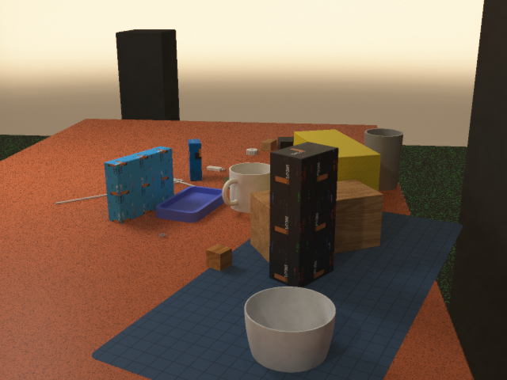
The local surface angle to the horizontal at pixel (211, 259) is 90°.
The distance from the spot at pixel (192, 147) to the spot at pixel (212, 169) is 12.0 cm.
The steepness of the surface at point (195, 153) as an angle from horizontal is 90°.
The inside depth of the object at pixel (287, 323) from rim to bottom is 5.5 cm.
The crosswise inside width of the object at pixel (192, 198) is 7.8 cm.
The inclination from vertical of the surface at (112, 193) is 0°.
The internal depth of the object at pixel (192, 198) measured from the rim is 1.3 cm.
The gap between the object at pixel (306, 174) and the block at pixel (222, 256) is 7.6 cm.
